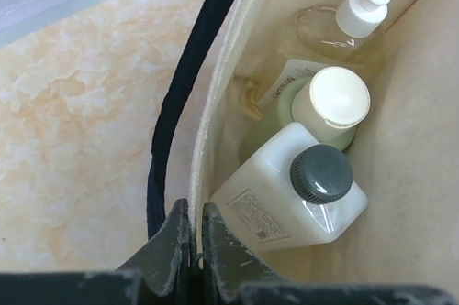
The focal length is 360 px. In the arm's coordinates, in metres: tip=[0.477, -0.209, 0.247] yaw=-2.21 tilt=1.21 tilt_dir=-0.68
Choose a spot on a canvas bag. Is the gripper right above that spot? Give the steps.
Canvas bag: at (435, 174)
Spot straight below the gripper: (175, 258)
Gap right in the picture ≈ 0.138 m
Gap up in the picture ≈ 0.031 m
Picture right, in the arm's axes = (cos(yaw), sin(yaw)) = (cos(-2.21), sin(-2.21)) = (-0.597, -0.803)
Picture up, in the arm's axes = (-sin(yaw), cos(yaw)) = (0.803, -0.597)
Move = gap right * picture right + gap up * picture up = 0.138 * (-0.597, -0.803) + 0.031 * (0.803, -0.597) = (-0.057, -0.129) m
Goal = tip + move = (0.477, -0.209) + (-0.057, -0.129) = (0.420, -0.338) m
Distance to move = sqrt((-0.057)^2 + (-0.129)^2) = 0.141 m
Lined up (within 0.02 m)? 0.141 >= 0.02, so no
